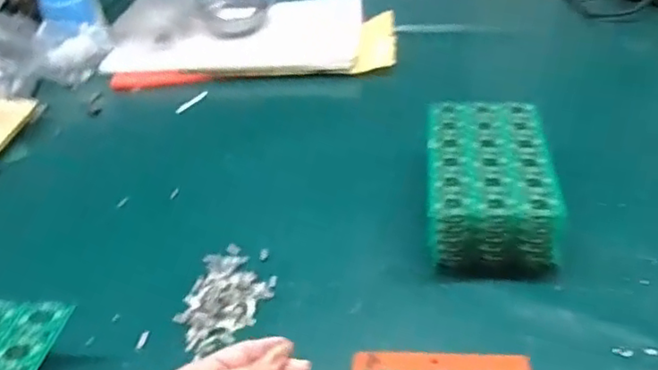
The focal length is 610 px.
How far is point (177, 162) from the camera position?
793 mm

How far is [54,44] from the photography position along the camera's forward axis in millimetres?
985

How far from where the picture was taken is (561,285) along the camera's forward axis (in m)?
0.565

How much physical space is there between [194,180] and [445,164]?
1.059 feet

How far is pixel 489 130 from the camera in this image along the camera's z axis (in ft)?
2.143

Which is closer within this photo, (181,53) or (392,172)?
(392,172)

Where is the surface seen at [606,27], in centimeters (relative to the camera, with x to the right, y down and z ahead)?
(50.2, -28.5, 104.1)

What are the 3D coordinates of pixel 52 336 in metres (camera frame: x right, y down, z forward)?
(-0.218, 0.119, 0.512)

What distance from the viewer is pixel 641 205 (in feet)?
2.120

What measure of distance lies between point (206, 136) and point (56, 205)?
196 millimetres

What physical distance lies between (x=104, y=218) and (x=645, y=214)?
604 mm

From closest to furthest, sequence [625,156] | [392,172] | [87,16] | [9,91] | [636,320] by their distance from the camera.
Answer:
[636,320]
[625,156]
[392,172]
[9,91]
[87,16]

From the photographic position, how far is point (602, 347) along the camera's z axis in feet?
1.654

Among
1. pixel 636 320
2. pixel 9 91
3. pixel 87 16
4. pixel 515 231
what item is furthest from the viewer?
pixel 87 16

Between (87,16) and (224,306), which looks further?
(87,16)

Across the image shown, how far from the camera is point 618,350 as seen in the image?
50.0 cm

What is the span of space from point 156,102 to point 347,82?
0.286m

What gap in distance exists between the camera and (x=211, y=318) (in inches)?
22.28

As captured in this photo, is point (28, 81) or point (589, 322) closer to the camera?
point (589, 322)

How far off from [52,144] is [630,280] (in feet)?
2.407

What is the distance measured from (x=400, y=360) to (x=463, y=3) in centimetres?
104.4

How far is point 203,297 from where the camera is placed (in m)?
0.582

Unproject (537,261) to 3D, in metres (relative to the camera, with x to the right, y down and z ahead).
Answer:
(0.201, 0.074, 0.570)
